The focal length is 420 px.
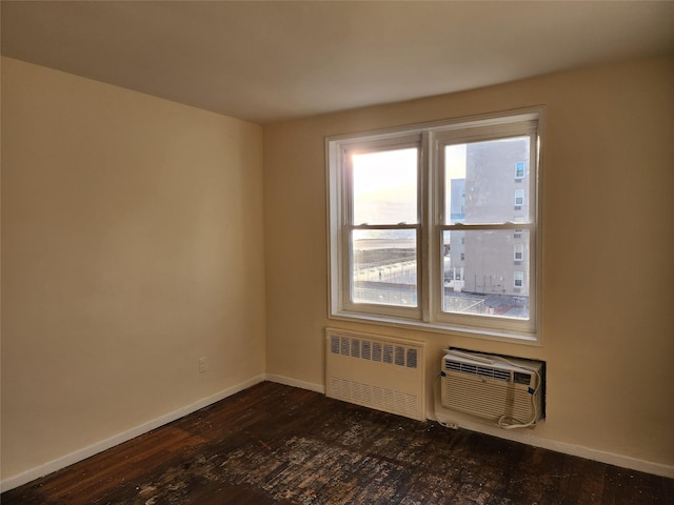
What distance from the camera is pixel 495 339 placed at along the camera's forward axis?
2.95 metres

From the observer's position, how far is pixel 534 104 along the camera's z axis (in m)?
2.72

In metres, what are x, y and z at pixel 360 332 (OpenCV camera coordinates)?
(0.20, 0.67, 3.52)

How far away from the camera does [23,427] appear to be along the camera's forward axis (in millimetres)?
2414

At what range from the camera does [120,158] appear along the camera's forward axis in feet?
9.36

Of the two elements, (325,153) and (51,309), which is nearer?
(51,309)

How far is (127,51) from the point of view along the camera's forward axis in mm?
2250

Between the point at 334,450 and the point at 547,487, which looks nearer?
the point at 547,487

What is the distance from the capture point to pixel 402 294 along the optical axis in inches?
138

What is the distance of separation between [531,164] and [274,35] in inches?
74.8

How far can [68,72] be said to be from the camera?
2539mm

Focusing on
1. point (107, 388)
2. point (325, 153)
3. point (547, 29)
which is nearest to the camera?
point (547, 29)

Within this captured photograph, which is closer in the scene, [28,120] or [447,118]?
[28,120]

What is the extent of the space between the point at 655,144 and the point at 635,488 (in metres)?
1.94

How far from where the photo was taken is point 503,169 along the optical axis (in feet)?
9.86

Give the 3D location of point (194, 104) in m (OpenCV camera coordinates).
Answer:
(-1.10, -1.14, 3.25)

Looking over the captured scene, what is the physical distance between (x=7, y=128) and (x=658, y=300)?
3.80m

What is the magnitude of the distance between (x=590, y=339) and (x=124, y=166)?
3.25m

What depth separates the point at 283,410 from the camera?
3404 millimetres

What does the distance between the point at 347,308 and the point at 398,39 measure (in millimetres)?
2335

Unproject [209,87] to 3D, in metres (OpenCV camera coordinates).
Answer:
(-0.87, -1.12, 2.86)

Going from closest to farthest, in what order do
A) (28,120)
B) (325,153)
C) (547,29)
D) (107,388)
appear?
(547,29) → (28,120) → (107,388) → (325,153)

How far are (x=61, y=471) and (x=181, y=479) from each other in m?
0.75
